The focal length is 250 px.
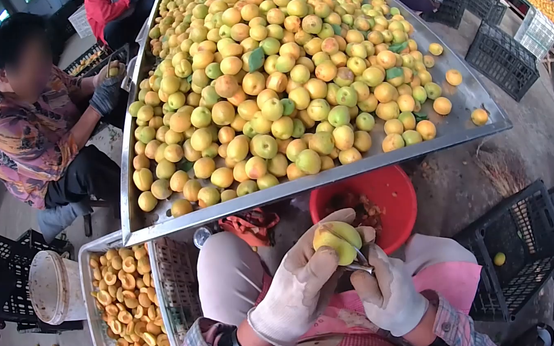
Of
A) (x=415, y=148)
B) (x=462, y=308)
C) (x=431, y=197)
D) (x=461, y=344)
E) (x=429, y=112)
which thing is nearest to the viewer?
(x=461, y=344)

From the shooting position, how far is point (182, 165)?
0.579 m

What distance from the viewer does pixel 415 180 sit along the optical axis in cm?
89.8

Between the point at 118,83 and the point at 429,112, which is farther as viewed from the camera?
the point at 118,83

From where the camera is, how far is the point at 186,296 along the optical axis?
0.734 m

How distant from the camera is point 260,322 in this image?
0.744ft

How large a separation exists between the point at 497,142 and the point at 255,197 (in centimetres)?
125.9

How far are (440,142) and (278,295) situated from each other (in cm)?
48.7

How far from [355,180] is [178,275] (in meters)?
0.691

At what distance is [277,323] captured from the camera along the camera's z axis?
0.716 ft

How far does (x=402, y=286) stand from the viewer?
218mm

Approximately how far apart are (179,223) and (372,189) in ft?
2.088

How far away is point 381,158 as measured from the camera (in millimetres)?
471

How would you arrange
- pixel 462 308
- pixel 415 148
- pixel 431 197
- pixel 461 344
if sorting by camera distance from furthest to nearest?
pixel 431 197
pixel 415 148
pixel 462 308
pixel 461 344

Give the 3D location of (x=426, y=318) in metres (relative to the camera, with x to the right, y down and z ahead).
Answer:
(0.176, 0.169, 0.221)

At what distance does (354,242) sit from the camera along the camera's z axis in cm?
21.8

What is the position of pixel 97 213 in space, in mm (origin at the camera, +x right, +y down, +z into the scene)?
(-898, 172, 1011)

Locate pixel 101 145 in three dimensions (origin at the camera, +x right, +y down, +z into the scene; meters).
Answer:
(-1.032, -0.191, 1.219)

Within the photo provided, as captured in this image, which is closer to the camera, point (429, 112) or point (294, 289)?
point (294, 289)

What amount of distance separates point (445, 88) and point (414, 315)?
2.228ft

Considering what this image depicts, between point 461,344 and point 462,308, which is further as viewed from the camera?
point 462,308

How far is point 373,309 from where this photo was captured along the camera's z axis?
22.1 cm

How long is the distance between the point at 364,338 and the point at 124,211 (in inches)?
21.19
